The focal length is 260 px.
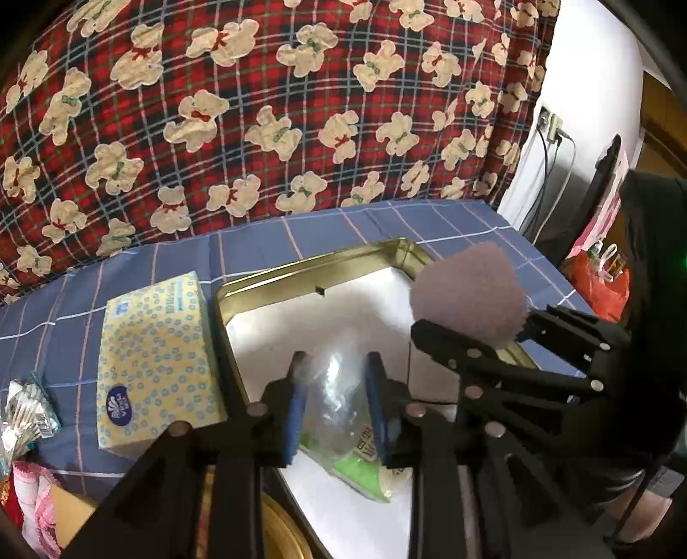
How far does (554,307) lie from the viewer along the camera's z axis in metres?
0.128

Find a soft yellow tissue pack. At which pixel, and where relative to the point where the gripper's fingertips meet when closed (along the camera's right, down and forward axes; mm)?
(155,366), offset (-113, 10, 1)

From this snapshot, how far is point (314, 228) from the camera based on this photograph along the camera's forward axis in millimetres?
344

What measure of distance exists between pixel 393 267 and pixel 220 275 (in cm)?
19.0

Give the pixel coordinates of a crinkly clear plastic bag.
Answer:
(335, 387)

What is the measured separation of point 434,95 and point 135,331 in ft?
1.528

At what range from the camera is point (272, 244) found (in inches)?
12.17

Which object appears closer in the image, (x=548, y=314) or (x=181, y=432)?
(x=181, y=432)

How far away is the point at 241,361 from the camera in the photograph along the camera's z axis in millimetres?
191

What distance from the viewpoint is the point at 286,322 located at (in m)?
0.224

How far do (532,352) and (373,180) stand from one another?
1.103ft

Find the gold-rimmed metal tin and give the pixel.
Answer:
[309, 267]

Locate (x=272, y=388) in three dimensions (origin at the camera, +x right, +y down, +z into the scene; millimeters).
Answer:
(-24, 36, 94)

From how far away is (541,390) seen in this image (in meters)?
0.074

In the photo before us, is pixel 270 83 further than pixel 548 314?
Yes

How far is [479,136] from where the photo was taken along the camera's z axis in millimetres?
382

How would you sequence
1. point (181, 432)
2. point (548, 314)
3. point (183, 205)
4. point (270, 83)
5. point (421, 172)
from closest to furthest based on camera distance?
1. point (181, 432)
2. point (548, 314)
3. point (270, 83)
4. point (183, 205)
5. point (421, 172)

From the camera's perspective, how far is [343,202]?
39.9 centimetres

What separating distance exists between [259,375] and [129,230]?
0.869 feet

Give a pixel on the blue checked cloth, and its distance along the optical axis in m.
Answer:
[344,228], 0.353 m

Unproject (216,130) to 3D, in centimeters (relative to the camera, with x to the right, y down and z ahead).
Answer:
(-13.4, -18.2, 23.1)

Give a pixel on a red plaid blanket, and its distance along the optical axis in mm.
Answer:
(258, 108), 234 mm
